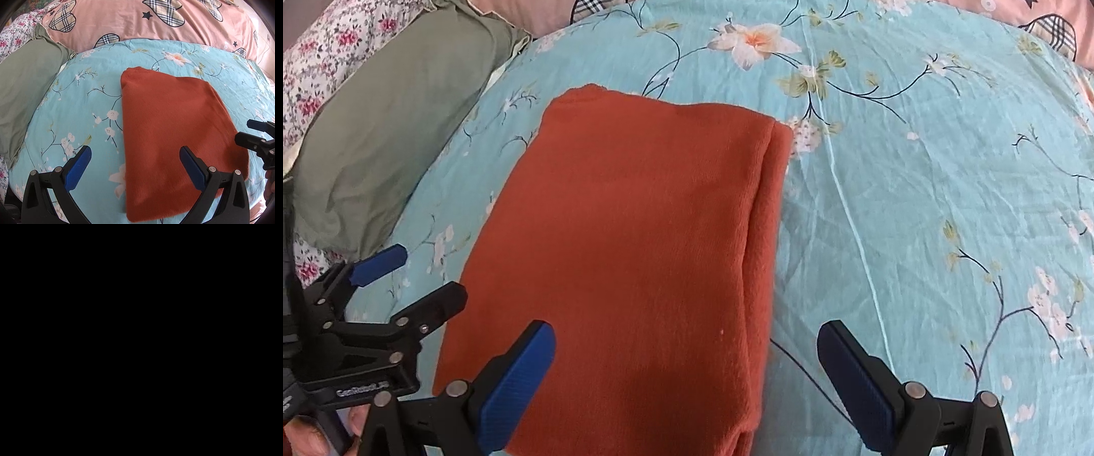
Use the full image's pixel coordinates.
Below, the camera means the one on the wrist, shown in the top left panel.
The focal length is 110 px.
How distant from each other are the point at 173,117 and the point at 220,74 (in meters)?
0.337

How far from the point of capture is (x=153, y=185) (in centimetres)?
12.4

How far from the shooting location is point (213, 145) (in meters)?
0.144

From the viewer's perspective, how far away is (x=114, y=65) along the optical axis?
34.4 centimetres

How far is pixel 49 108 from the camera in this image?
275 mm

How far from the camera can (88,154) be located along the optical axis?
0.103 metres

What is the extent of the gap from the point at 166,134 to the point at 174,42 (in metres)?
0.459

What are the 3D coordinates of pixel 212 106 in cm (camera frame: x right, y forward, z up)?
(17.4, 19.0, 2.1)

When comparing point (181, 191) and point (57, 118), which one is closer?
point (181, 191)

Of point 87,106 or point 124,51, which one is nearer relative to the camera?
point 87,106

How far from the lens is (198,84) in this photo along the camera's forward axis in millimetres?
234

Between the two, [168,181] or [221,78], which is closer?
[168,181]

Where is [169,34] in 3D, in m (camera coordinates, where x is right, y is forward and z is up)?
(0.162, 0.377, 0.386)

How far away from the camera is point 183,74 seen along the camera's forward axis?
30.9 cm

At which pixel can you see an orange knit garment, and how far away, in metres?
[171,131], 0.166 metres

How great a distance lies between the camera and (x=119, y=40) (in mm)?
422

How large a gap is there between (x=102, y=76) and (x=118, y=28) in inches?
10.76

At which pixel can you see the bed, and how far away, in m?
(85,103), 0.270 m

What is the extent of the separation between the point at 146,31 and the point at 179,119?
1.440 feet
